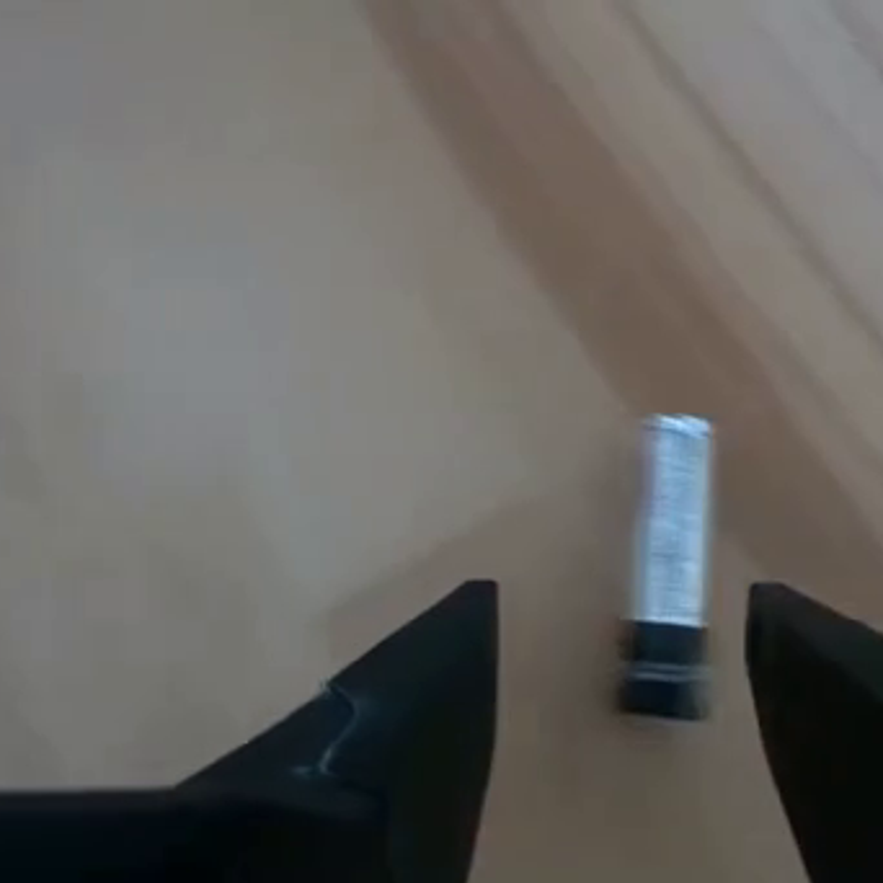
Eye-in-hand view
Find the true width of the silvery battery. I need it in cm.
Answer: The true width of the silvery battery is 1.3 cm.
Quick question, how long is the silvery battery in cm?
Answer: From one end to the other, the silvery battery is roughly 5.1 cm.
